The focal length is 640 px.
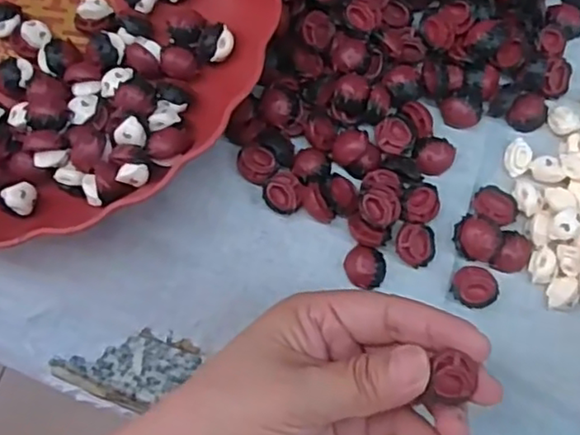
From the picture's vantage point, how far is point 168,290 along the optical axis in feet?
0.98

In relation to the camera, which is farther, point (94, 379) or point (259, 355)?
point (94, 379)

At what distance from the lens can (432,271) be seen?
0.30 metres

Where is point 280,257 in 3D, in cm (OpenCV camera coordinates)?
(-0.5, 1.8, 30.5)

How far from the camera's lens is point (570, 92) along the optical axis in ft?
1.04

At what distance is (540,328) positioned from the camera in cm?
29.9

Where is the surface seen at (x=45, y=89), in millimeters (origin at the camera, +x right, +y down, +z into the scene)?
(-118, -62, 301)

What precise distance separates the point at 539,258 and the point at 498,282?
0.02 metres

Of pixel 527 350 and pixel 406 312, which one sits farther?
pixel 527 350

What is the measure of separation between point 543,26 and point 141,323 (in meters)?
0.24

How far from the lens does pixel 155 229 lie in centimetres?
30.5

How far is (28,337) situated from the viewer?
30.1 cm

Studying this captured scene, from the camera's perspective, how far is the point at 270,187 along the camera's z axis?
301 millimetres

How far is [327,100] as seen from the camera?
0.31 m

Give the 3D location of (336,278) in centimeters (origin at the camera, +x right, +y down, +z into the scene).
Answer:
(2.1, 2.7, 30.2)

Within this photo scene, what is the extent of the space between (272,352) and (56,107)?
0.15m

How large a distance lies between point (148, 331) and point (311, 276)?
0.260 feet

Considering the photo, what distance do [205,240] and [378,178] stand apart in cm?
8.6

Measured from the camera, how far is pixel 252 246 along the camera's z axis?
305 mm

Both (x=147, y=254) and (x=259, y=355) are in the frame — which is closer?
(x=259, y=355)

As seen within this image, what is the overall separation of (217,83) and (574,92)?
0.580 feet
